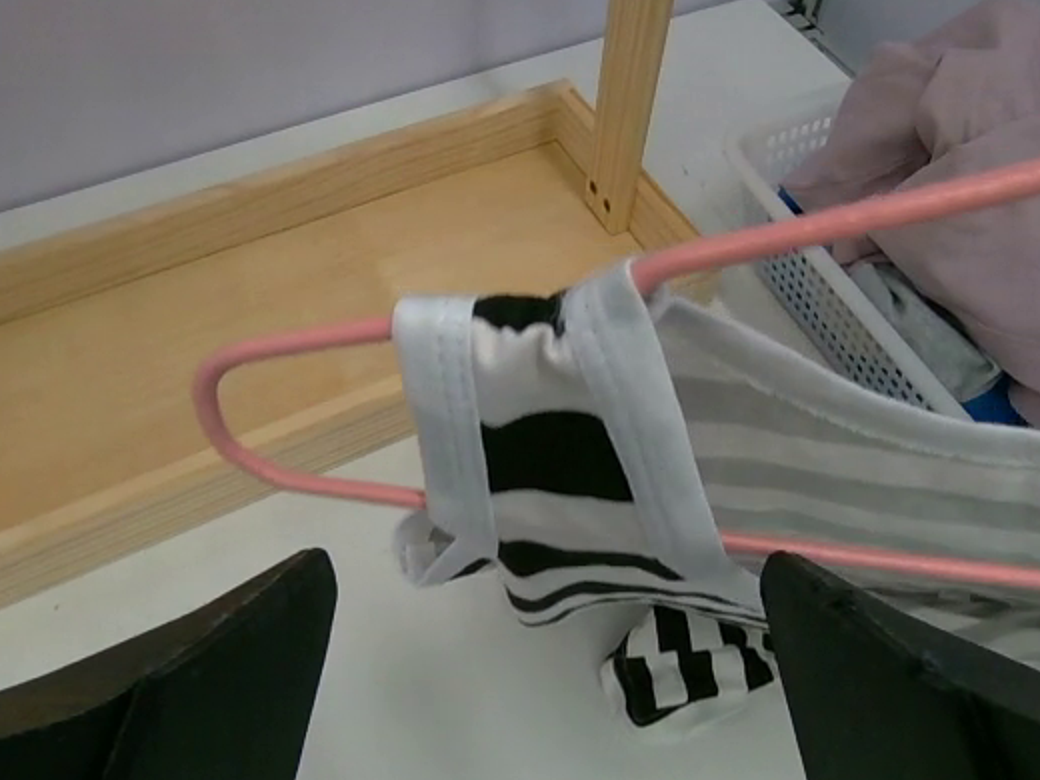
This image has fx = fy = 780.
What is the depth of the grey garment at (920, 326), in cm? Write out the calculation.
Physical span ≈ 11.1 cm
Endpoints: (856, 262), (984, 390)
Span in pixels = √((984 − 856)² + (390 − 262)²) = 181 px
Distance from the camera = focal length × physical span ÷ span in pixels = 780 × 11.1 ÷ 181 = 47.8 cm
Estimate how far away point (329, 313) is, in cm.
58.3
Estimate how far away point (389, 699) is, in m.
0.450
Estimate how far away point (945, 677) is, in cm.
8.8
